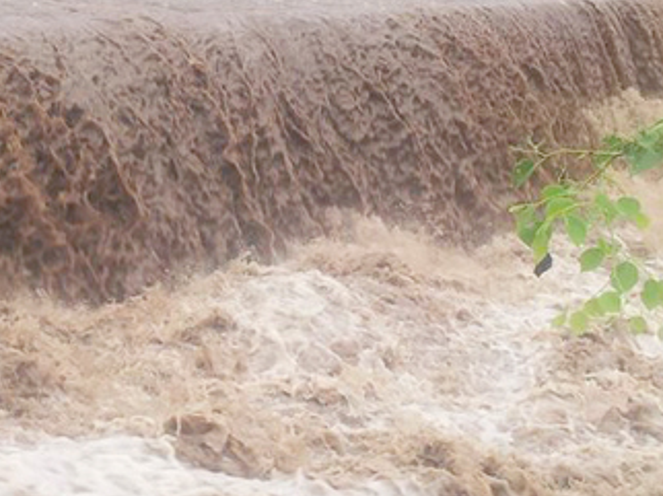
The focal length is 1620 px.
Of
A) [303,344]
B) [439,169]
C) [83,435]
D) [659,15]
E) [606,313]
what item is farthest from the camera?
[659,15]

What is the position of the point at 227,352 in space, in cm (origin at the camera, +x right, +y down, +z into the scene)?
(-51, 52, 799)

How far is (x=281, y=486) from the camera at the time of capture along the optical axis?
675 cm

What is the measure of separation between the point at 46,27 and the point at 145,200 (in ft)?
4.17

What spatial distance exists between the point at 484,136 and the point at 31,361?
188 inches

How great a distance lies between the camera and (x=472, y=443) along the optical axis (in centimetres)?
753

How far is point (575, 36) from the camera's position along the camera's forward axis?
12.5 m

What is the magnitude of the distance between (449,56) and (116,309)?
12.7 ft

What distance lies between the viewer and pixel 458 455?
23.9 feet

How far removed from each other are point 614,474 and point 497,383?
1.03 metres

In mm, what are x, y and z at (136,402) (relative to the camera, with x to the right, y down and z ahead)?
(-879, 698, 7306)

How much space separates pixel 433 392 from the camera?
27.1ft

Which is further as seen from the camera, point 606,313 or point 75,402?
point 75,402

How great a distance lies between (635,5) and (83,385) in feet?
24.7

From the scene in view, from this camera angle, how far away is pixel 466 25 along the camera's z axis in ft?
38.0

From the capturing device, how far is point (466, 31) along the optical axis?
11505mm

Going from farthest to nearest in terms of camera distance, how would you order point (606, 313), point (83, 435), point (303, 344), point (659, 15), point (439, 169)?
point (659, 15)
point (439, 169)
point (303, 344)
point (83, 435)
point (606, 313)

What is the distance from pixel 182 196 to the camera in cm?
909

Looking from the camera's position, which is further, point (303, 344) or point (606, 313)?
point (303, 344)

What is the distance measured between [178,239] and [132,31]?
1.39 m

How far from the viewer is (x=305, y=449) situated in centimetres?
717

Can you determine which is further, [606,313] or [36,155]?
[36,155]

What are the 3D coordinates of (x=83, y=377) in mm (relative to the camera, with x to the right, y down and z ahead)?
(-1140, 597, 7411)
